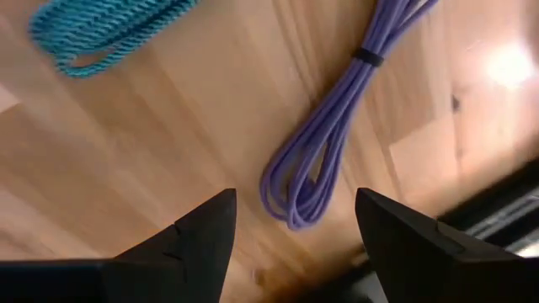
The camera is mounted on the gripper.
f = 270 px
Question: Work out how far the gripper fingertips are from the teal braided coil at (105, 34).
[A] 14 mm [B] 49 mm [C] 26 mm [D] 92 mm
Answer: D

